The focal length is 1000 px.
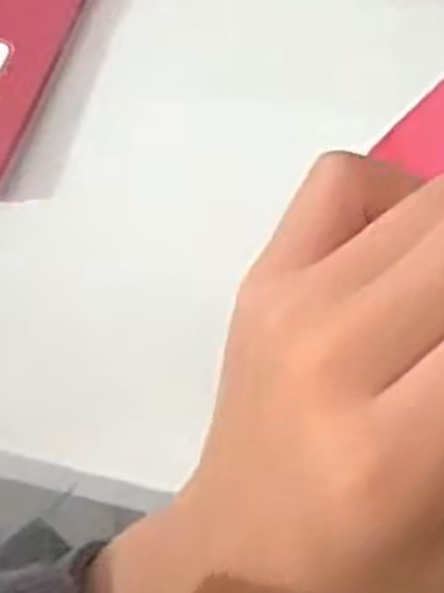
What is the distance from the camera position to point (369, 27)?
15.64 inches

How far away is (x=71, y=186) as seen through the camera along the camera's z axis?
14.52 inches

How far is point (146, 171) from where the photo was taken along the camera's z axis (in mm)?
374

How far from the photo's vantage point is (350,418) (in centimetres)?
16.3

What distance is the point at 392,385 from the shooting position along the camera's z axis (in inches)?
6.32

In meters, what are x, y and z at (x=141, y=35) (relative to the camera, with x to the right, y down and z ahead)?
(-0.032, -0.105, 0.400)

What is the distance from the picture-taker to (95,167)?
14.69 inches

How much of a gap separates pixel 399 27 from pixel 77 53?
12.9 cm

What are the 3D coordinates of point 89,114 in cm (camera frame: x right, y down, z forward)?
(-5.0, -6.9, 38.2)

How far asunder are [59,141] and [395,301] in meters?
0.23

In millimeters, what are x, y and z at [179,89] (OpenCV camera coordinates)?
(-17, -81, 389)

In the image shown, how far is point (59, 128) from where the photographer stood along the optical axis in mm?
377

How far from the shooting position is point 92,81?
0.39 metres

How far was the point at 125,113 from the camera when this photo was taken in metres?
0.38
